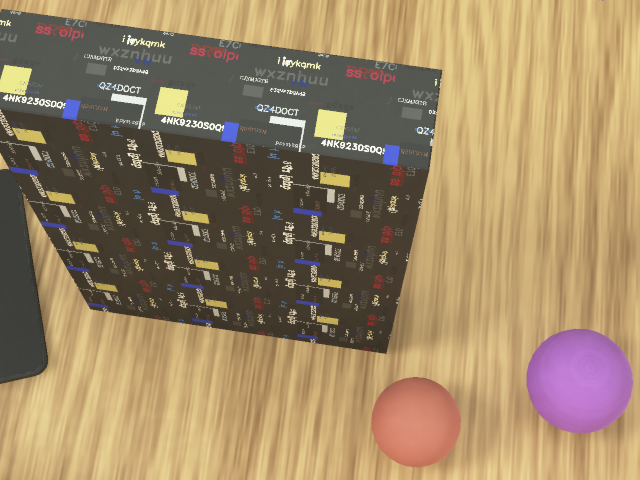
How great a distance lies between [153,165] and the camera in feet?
1.761

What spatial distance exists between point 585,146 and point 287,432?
30.1cm

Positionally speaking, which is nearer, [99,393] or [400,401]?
[400,401]

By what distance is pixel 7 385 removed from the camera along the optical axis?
0.760m

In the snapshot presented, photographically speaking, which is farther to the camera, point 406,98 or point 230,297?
point 230,297

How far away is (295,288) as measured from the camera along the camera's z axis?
672mm

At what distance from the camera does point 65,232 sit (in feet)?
2.108

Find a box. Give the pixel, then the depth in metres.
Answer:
(219,174), 0.535 metres

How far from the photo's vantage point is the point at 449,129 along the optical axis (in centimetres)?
83.3

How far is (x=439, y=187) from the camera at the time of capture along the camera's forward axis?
0.816 meters

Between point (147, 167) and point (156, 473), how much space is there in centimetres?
27.4

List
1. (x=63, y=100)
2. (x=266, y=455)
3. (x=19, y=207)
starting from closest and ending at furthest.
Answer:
(x=63, y=100)
(x=266, y=455)
(x=19, y=207)

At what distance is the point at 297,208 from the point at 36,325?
285mm

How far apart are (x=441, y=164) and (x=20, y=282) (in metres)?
0.308

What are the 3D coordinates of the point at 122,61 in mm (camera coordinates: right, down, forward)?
(-89, -81, 514)

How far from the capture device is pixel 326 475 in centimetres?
74.1

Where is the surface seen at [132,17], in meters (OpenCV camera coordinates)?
(-0.143, -0.169, 0.866)

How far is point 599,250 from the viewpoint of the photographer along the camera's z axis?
80.0 centimetres
